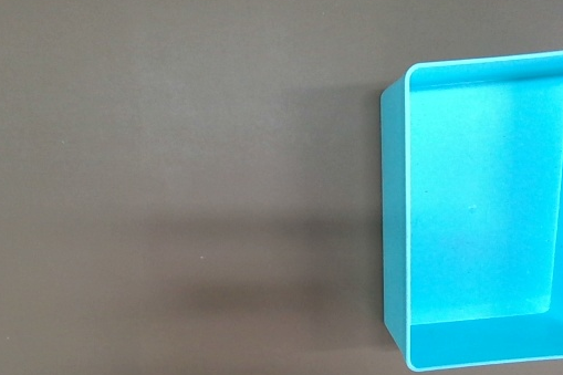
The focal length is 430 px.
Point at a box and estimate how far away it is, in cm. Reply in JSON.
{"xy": [486, 135], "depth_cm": 51.0}
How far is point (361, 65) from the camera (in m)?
0.494
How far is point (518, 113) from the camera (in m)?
0.505
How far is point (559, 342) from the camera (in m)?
0.482
